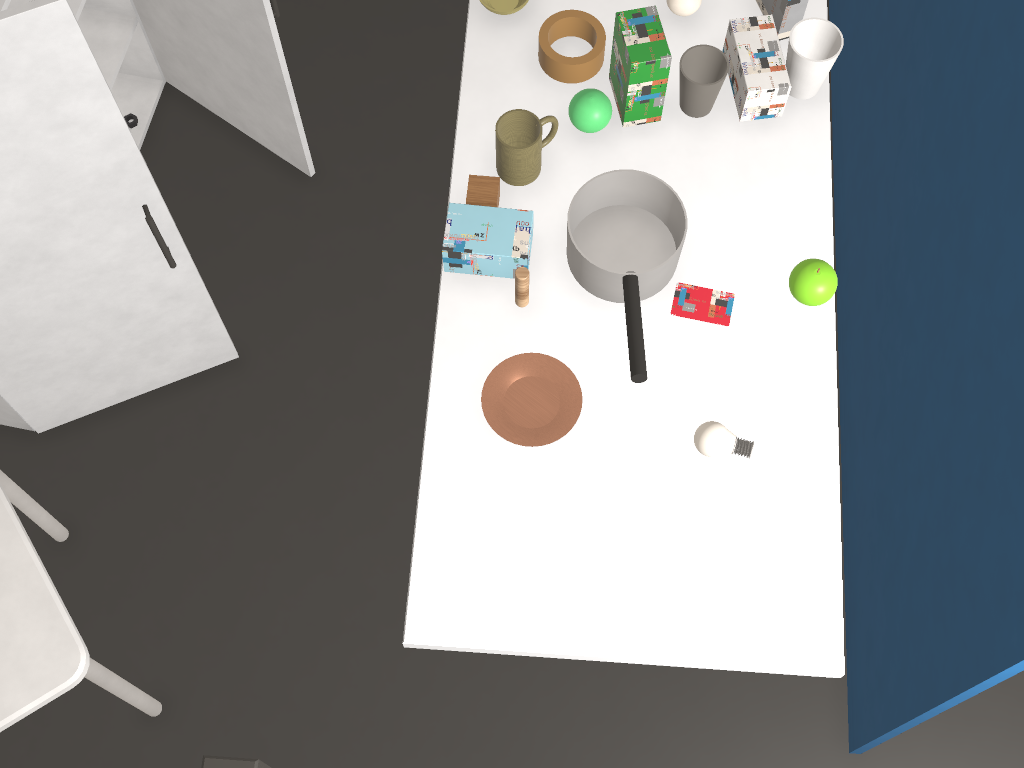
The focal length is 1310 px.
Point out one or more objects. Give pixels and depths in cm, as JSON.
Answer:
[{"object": "mug", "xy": [521, 134], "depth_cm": 196.9}, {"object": "card", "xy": [702, 304], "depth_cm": 190.3}]

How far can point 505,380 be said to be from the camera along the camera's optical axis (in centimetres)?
184.9

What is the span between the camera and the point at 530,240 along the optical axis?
1886mm

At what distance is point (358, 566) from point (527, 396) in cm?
72.3

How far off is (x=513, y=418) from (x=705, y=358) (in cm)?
29.0

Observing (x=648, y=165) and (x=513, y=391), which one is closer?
(x=513, y=391)

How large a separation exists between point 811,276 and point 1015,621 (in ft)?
1.839

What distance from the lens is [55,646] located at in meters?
1.901

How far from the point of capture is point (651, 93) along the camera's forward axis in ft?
6.399

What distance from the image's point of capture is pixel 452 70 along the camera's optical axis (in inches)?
111.82

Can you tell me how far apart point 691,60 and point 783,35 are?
193mm

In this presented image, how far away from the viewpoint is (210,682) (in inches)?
91.98

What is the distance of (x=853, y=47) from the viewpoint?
2.621m

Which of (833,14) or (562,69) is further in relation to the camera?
(833,14)

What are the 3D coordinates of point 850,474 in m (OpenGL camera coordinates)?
(0.623, -0.166, -2.410)

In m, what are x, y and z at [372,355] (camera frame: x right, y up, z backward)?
(-0.275, 0.056, -2.581)

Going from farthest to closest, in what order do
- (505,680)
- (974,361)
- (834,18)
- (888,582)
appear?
(834,18)
(505,680)
(888,582)
(974,361)

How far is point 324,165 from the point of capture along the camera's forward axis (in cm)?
274.9
